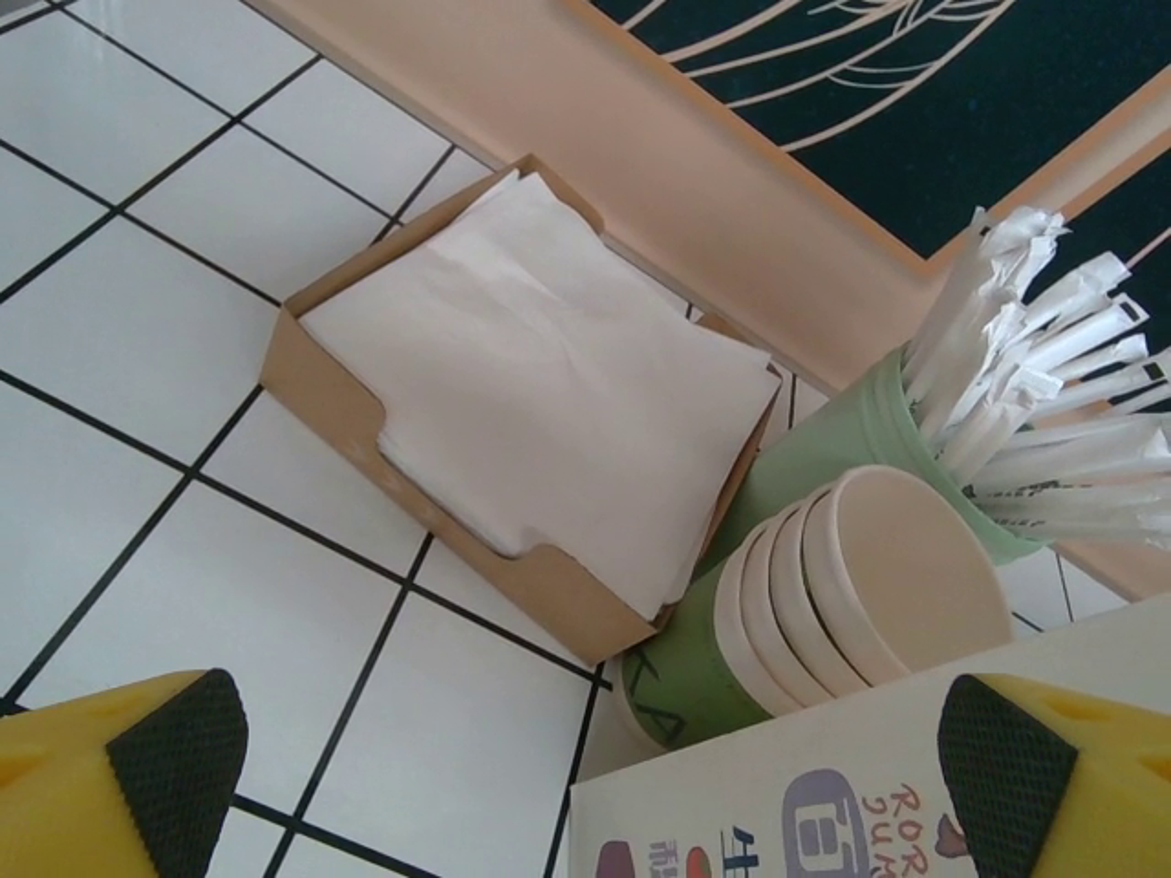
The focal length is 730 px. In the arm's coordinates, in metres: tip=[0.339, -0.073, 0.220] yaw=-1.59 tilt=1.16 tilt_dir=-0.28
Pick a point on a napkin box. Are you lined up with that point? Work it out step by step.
Napkin box: pixel (546, 584)
Spot straight below the gripper: (265, 862)
Error right in the picture ≈ 0.084 m
Error up in the picture ≈ 0.108 m
Picture right, in the arm's axes = (cos(yaw), sin(yaw)) = (cos(-1.59), sin(-1.59)) = (-0.019, -1.000)
Picture up, in the arm's axes = (-sin(yaw), cos(yaw)) = (1.000, -0.019)
Move = error right × picture right + error up × picture up = 0.084 × (-0.019, -1.000) + 0.108 × (1.000, -0.019) = (0.106, -0.086) m
Goal = tip + move = (0.339, -0.073) + (0.106, -0.086) = (0.445, -0.159) m
Length of the move = √(0.106² + (-0.086)²) = 0.136 m
Lined up (within 0.02 m)? 0.136 ≥ 0.02, so no
